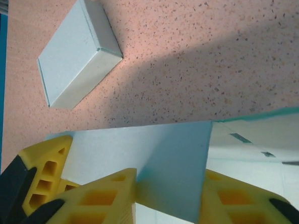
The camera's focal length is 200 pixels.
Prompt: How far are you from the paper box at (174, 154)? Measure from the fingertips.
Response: Roughly 15 mm.

